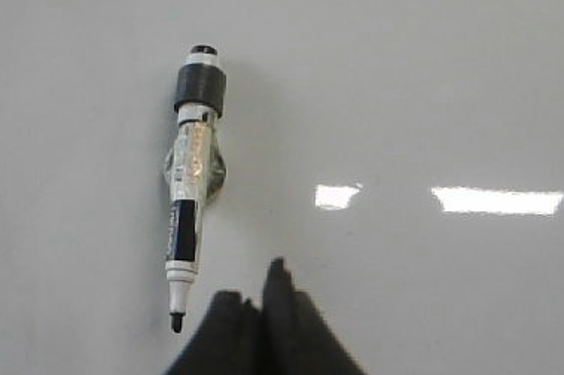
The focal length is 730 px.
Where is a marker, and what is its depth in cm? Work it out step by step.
Position in the image: (195, 165)
Opposite edges: (193, 280), (197, 47)
Size in the image = sqrt((197 - 193)**2 + (280 - 47)**2) = 233 px
Physical size ~ 11.4 cm
Distance from the camera = focal length * physical size / size in the image = 730 * 11.4 / 233 = 35.7 cm
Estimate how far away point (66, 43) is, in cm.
37.4
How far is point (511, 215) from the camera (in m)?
0.360
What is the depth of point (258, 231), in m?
0.361
